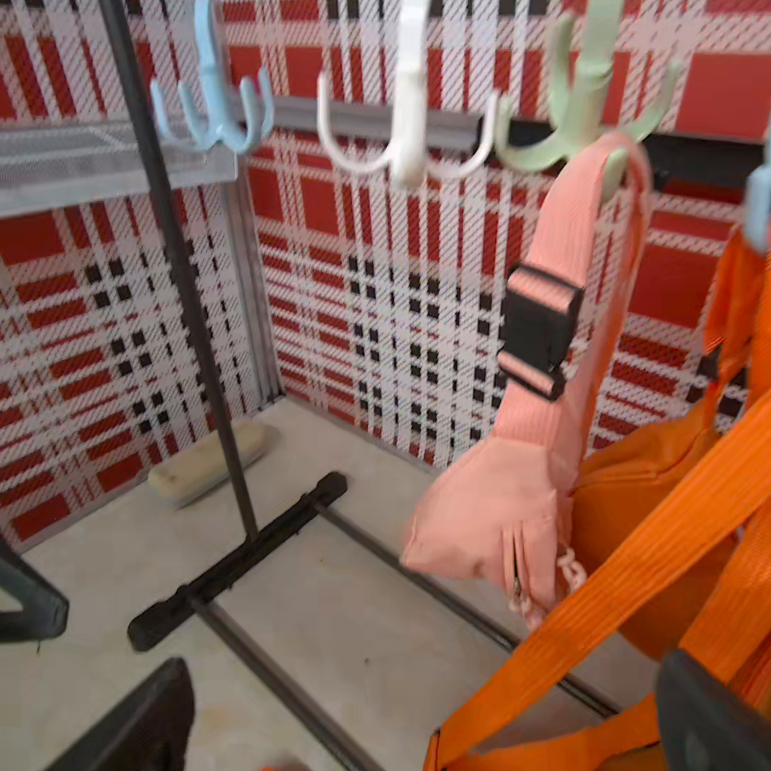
The axial distance from the jaws to the light blue plastic hook at x=212, y=132 is 29 centimetres.
Aiming the end effector at the light blue plastic hook at x=212, y=132 requires, in the camera image, a move up.
Laterally, the light blue plastic hook at x=212, y=132 lies away from the gripper tips by 13 centimetres left.
